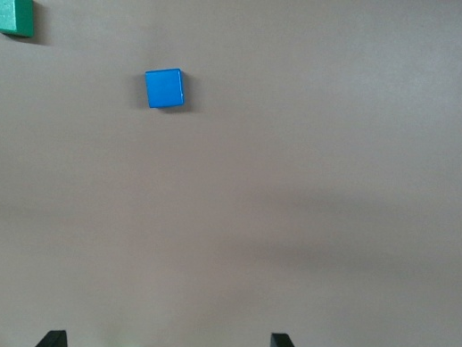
1. Splitting the image with a vertical line between the blue cube at x=164, y=86 and the green cube at x=8, y=17, is the green cube at x=8, y=17 in the left or right part?
left
2. In a left-right flipped copy of this picture, which side would the green cube at x=8, y=17 be on relative to the blue cube at x=164, y=86, left or right?
right
3. Looking from the bottom of the picture upward, is the blue cube at x=164, y=86 seen earlier than the green cube at x=8, y=17?
yes
